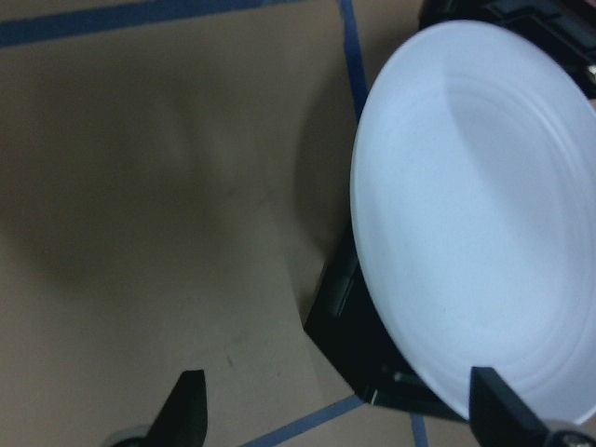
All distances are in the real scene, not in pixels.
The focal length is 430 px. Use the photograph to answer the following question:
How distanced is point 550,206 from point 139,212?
23.4 cm

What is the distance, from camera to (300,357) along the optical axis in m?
0.26

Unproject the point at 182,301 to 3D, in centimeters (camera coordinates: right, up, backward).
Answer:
(-6.2, -4.0, -22.6)

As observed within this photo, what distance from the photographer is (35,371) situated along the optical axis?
0.21 m

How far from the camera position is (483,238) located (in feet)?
0.81

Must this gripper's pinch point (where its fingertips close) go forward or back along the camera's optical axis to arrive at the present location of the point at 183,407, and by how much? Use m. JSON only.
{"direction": "back", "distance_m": 0.038}

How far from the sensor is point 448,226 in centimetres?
23.8

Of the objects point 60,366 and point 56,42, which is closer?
point 56,42

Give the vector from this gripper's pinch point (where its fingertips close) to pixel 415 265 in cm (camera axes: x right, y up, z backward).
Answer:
(4.8, 3.6, -6.7)

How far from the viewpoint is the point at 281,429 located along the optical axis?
259 mm

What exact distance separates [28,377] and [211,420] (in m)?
0.10

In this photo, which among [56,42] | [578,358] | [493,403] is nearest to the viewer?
[493,403]

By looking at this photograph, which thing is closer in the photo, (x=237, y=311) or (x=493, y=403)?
(x=493, y=403)

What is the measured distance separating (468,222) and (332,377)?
123 millimetres

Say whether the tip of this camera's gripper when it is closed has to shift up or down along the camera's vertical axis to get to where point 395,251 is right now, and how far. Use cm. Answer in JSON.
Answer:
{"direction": "up", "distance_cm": 4.4}

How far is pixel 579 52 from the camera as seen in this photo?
246 millimetres

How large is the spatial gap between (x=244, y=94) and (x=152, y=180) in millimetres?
63

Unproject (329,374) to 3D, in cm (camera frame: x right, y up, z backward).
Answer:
(1.7, -9.1, -26.3)

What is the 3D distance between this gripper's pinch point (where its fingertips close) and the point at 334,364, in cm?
6.0

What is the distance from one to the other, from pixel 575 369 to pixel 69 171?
0.28 meters

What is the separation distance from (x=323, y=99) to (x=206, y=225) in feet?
0.30

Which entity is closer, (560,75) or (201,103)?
(201,103)

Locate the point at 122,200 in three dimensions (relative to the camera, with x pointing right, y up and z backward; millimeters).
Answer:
(-86, 12, -209)

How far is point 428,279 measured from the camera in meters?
0.23

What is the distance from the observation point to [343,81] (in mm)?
237

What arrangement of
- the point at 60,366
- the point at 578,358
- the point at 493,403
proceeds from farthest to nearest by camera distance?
1. the point at 578,358
2. the point at 60,366
3. the point at 493,403

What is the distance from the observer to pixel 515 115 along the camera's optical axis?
0.806 feet
